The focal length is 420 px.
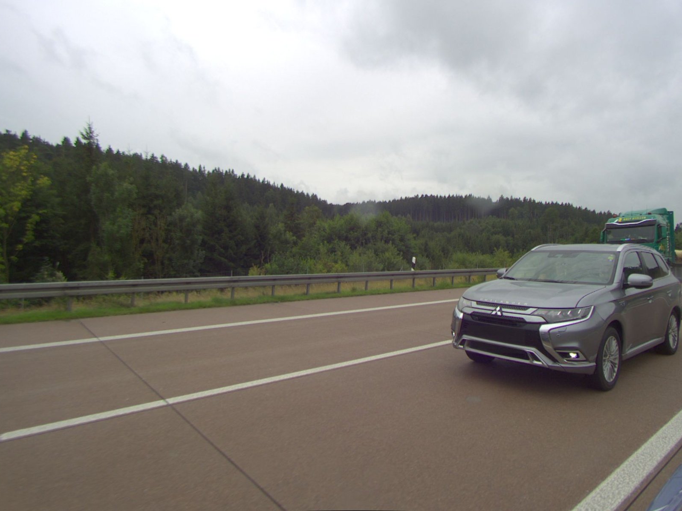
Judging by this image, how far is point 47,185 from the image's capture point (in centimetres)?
4069

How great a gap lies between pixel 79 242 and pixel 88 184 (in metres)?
5.26

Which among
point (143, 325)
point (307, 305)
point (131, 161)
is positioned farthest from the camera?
point (131, 161)

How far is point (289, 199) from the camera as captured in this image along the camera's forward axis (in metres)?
59.6

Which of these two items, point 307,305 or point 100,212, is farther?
point 100,212

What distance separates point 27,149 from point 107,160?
22.2 feet

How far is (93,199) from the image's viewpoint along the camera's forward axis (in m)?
35.8

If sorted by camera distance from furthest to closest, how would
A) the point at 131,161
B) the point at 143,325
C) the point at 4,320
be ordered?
1. the point at 131,161
2. the point at 4,320
3. the point at 143,325

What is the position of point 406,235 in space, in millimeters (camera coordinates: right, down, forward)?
(6849, -2037, 43641)

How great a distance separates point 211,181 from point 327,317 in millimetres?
47996

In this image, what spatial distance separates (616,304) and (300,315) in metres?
6.48

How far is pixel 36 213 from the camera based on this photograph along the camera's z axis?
33.6m

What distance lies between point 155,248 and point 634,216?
42940mm

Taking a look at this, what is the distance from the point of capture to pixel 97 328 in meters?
8.06

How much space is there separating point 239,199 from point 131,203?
1217 cm

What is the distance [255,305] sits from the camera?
11.4m

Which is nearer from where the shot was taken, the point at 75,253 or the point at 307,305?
the point at 307,305

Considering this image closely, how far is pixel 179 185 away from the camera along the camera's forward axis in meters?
49.6

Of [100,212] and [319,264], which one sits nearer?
[319,264]

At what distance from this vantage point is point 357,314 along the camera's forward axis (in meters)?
9.90

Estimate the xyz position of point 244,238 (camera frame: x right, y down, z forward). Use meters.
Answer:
(-11.95, -2.05, 53.06)

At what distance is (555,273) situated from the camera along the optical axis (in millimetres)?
6574

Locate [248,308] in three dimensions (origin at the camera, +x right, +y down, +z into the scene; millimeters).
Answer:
(-2329, 1303, 10788)
